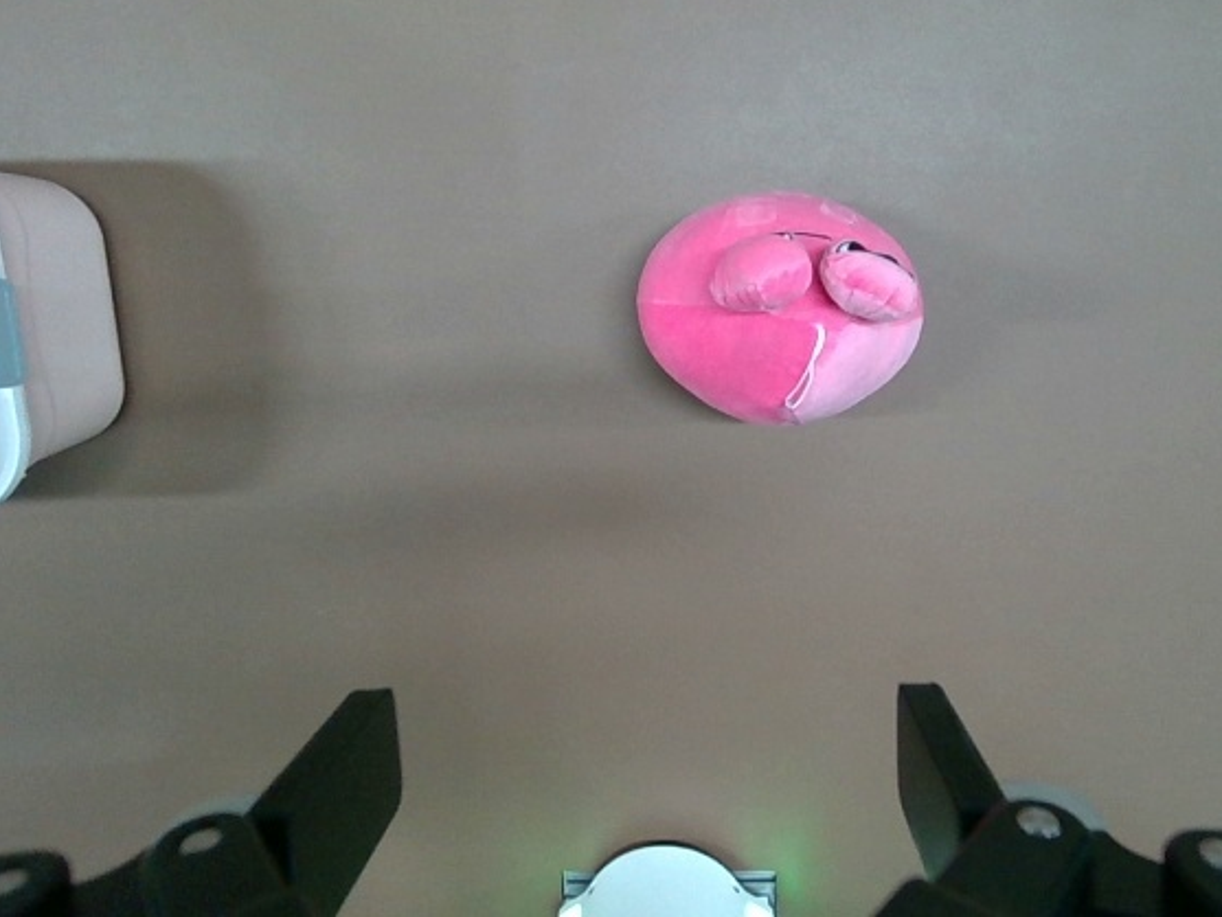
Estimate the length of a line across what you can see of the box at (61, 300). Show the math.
Real size ≈ 18.6 cm
Edges: (61, 189), (61, 450)
Size in pixels = 450 - 189 = 261 px
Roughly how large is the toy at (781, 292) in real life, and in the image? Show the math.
Real size ≈ 14.4 cm
Edges: (781, 194), (781, 422)
Size in pixels = 422 - 194 = 228 px
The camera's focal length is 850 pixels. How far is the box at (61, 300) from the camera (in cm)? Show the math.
Depth = focal length × real size / size in pixels = 850 × 18.6 / 261 = 60.6 cm
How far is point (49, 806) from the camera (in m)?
0.73
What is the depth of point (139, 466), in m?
0.67
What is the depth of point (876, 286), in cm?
46.1
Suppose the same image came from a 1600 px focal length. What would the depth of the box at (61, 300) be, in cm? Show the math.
Depth = focal length × real size / size in pixels = 1600 × 18.6 / 261 = 114.0 cm
